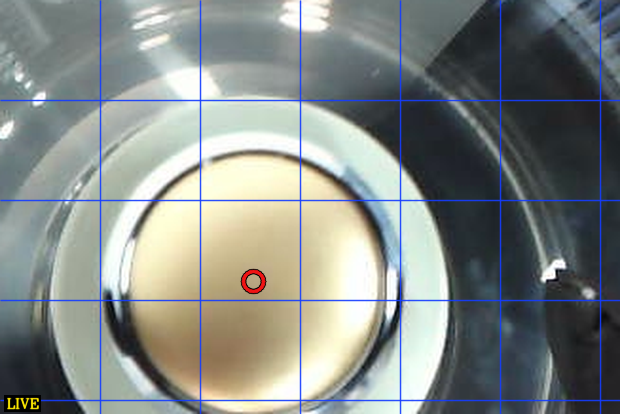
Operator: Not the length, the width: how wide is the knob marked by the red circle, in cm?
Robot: 4.3
